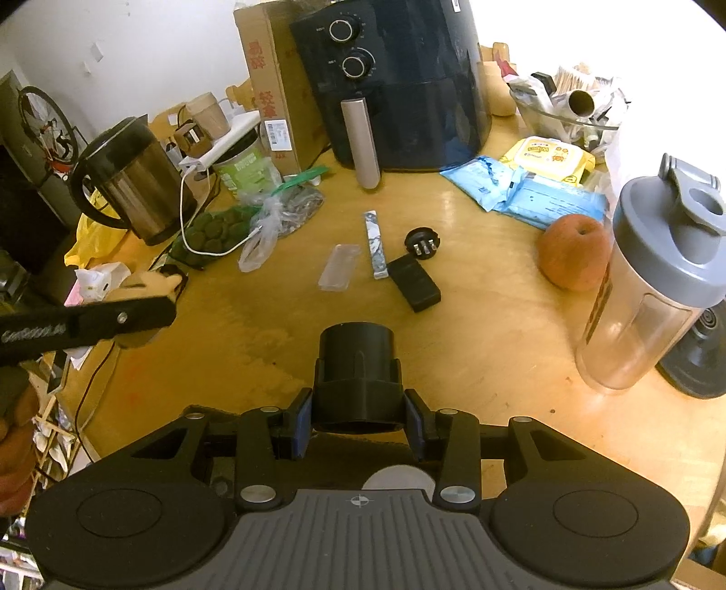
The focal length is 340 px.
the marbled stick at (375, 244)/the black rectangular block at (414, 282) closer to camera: The black rectangular block
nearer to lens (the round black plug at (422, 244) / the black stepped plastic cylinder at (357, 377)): The black stepped plastic cylinder
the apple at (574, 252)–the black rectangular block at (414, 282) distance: 6in
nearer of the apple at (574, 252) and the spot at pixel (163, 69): The apple at (574, 252)
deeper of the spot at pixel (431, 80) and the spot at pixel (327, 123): The spot at pixel (327, 123)
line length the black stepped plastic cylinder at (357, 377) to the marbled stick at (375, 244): 12in
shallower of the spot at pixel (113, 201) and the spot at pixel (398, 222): The spot at pixel (398, 222)
